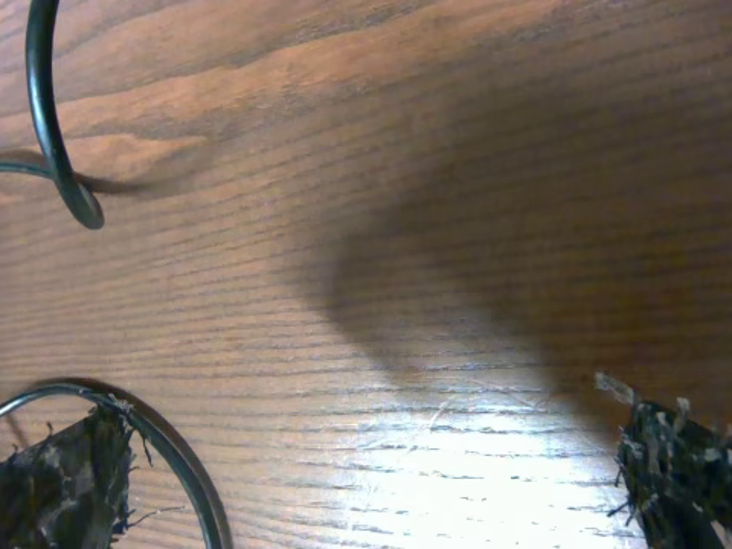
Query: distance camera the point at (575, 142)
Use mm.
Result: Roughly 111 millimetres.
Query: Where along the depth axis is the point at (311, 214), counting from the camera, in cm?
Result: 14.1 centimetres, roughly.
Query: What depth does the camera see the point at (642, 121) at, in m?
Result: Looks like 0.105 metres.
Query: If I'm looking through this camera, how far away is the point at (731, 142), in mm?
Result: 99 millimetres from the camera.
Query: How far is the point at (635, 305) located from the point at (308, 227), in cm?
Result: I get 8.5 centimetres.
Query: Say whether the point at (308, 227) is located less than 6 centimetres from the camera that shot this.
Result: no
